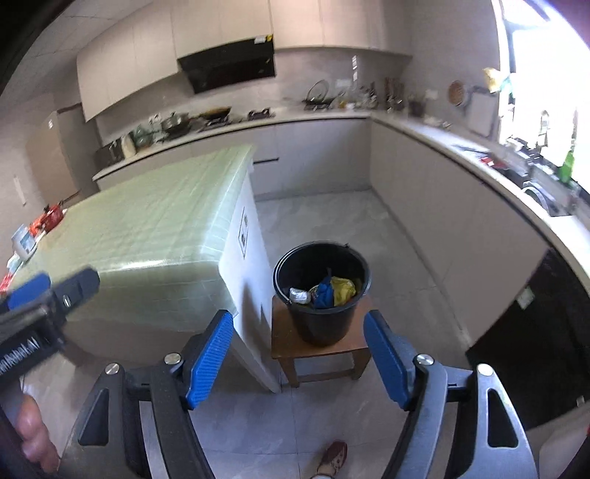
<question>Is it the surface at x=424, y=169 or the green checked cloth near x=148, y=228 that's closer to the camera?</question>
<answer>the green checked cloth near x=148, y=228</answer>
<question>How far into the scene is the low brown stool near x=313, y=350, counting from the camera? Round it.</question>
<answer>63cm</answer>
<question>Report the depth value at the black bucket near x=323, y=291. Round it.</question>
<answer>60cm</answer>
